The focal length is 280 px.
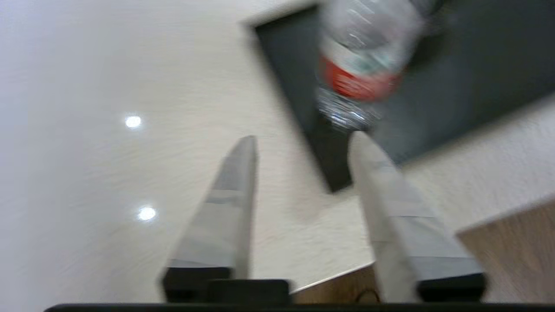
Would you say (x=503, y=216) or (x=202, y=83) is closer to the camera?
(x=503, y=216)

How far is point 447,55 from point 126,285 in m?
0.429

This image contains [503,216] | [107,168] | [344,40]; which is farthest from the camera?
[107,168]

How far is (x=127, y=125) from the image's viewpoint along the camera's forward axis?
0.347 m

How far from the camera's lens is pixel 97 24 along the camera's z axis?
0.430 meters

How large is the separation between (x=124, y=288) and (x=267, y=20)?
1.185ft

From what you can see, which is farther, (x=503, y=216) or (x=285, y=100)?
(x=285, y=100)

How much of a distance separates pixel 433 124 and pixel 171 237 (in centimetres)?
30.0

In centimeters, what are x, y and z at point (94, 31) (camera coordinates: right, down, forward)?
(-27.8, -19.4, 42.4)

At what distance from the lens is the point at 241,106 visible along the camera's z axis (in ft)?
1.119

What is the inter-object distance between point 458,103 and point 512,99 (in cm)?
5.4

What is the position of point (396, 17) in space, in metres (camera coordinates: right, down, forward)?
(0.075, -0.090, 0.177)

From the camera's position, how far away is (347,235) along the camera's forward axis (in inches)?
10.69

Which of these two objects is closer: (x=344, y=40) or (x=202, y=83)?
(x=344, y=40)

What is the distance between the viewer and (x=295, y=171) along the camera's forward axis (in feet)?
0.991

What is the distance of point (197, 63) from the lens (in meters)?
0.375

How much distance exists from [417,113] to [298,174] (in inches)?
5.84

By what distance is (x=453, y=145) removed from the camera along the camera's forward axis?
293 mm

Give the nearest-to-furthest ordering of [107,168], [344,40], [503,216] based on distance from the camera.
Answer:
[344,40], [503,216], [107,168]

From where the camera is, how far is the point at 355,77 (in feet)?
0.719

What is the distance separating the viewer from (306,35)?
36.8cm

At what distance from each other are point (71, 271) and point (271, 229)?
0.204m

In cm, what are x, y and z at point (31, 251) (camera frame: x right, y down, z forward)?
(-25.7, 9.6, 29.0)
